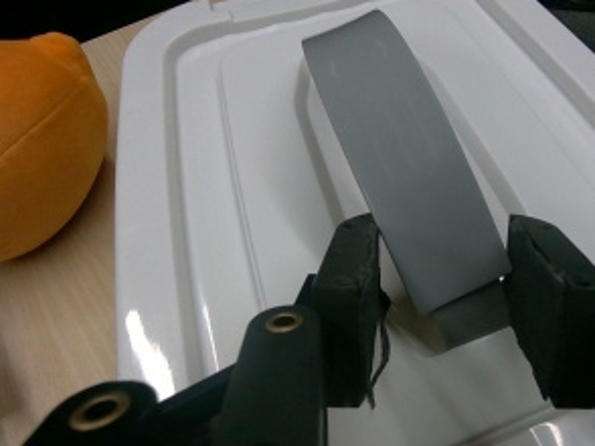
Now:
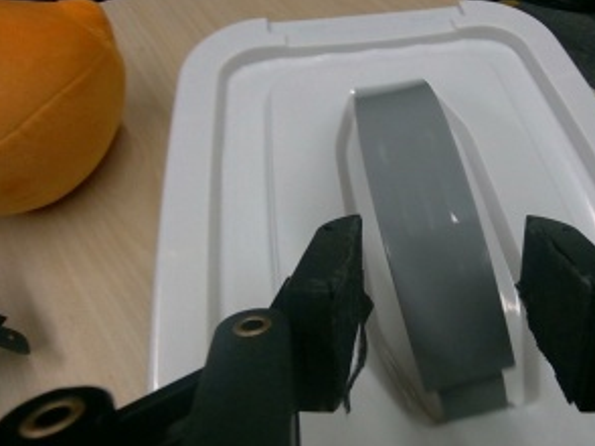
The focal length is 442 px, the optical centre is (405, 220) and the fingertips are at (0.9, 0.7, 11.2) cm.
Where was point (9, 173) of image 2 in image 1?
out of view
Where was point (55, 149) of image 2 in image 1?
[25, 194]
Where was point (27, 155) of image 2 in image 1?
out of view
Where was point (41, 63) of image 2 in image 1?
[5, 105]
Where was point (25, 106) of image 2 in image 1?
out of view
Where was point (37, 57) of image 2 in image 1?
[0, 99]
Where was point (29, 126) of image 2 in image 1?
out of view
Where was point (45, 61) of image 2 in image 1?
[10, 102]
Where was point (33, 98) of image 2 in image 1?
out of view
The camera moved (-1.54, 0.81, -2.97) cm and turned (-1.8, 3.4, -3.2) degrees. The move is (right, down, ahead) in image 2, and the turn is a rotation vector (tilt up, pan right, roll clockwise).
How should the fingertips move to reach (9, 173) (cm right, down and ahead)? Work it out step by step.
Match in image 1: out of view, so can't triangulate
Depth: about 23.9 cm
Right of the camera: about -21.7 cm
Down from the camera: about -2.6 cm
From the fingertips = (right, down, depth) - fingertips = (-21.7, -2.6, 23.9) - (0.9, 0.7, 11.2) = (-22.6, -3.3, 12.7) cm
Between the fingers? no
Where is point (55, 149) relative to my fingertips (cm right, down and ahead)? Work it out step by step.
Match in image 1: (25, 194)
Lens distortion: small
Without the rotation = (25, 194) rotated by (1.8, -3.4, 3.2) degrees = (-22, 155)
Shift in x = -22 - 55 = -77 px
Pixels from centre = -22 - 405 = -427 px
Depth = (focal length * move right - pixels from centre * move ahead) / shift = (442 * (-1.54) - (-427) * (-2.97)) / (-77) = (-680.68 - 1268.19) / (-77) = -1948.87 / (-77) = 25.3 cm
Right of the camera: about -20.3 cm
Down from the camera: about -4.1 cm
From the fingertips = (right, down, depth) - fingertips = (-20.3, -4.1, 25.3) - (0.9, 0.7, 11.2) = (-21.2, -4.8, 14.1) cm
Between the fingers? no
